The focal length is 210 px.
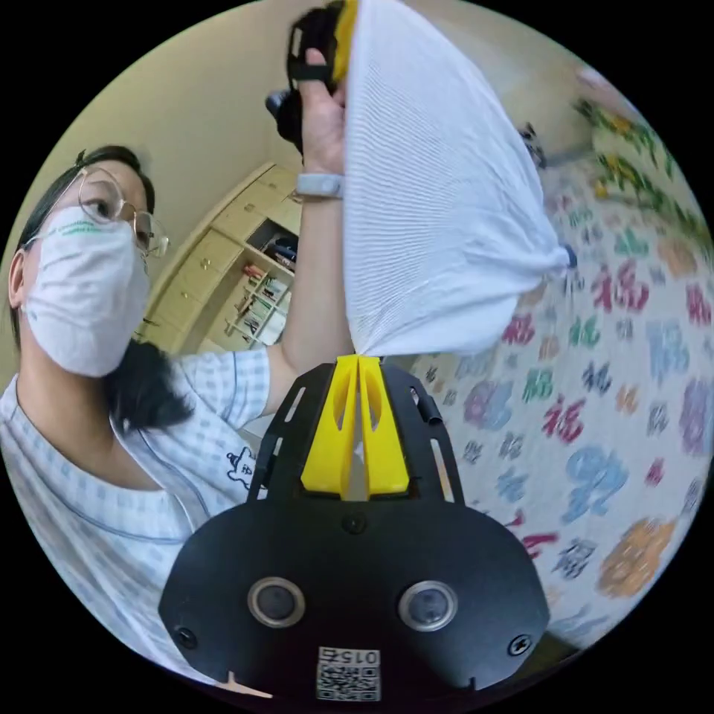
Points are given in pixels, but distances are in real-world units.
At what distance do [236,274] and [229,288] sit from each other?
202mm

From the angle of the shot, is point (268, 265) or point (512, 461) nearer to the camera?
point (512, 461)

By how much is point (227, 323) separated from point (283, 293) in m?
0.878

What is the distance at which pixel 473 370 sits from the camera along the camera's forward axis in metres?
0.725

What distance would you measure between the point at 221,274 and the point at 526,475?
3.005 meters

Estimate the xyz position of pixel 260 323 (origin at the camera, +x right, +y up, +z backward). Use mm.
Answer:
(-1314, 526, -2594)

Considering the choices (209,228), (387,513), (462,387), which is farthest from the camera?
(209,228)

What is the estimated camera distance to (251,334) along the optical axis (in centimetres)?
258.7

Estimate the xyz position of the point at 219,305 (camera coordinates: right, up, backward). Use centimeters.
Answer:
(-188.0, 77.7, -239.1)

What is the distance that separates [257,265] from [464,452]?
2.942m

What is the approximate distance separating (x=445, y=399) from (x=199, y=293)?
109.34 inches

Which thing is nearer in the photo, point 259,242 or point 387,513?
point 387,513

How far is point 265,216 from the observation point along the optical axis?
6.769ft

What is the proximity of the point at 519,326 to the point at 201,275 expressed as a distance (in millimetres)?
3011

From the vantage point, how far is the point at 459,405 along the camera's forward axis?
0.702 metres

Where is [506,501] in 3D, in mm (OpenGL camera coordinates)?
(369, -345, -376)

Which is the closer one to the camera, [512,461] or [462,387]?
[512,461]

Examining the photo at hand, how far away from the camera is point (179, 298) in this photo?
1954mm

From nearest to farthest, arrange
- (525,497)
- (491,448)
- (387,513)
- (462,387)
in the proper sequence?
(387,513) < (525,497) < (491,448) < (462,387)

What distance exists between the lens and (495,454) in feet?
1.588

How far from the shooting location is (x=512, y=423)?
0.486 m

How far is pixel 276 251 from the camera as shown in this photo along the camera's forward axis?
223.3 centimetres

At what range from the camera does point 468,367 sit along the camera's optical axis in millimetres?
759
